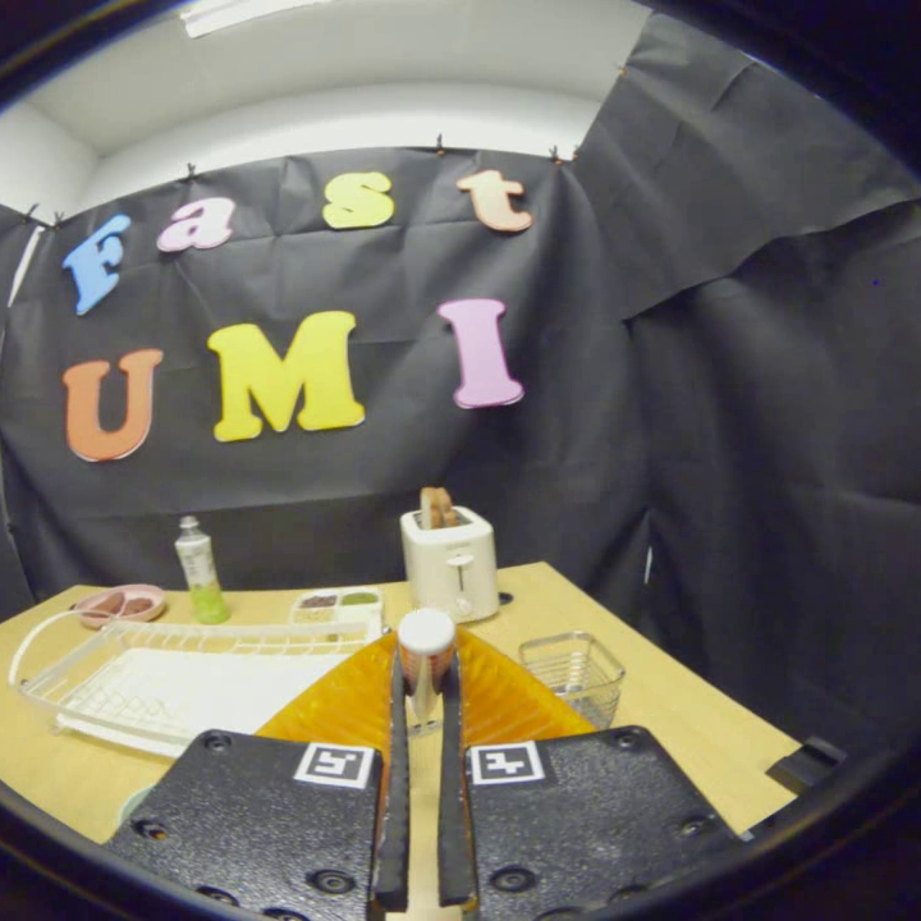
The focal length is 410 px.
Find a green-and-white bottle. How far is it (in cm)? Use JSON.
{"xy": [197, 572], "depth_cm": 59.6}
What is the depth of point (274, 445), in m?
0.864
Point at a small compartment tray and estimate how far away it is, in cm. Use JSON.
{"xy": [339, 603], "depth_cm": 67.7}
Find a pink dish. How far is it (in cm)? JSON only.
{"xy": [120, 604], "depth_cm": 59.2}
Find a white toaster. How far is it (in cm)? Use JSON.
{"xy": [449, 563], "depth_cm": 57.2}
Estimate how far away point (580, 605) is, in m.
0.581
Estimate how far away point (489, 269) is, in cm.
95.6
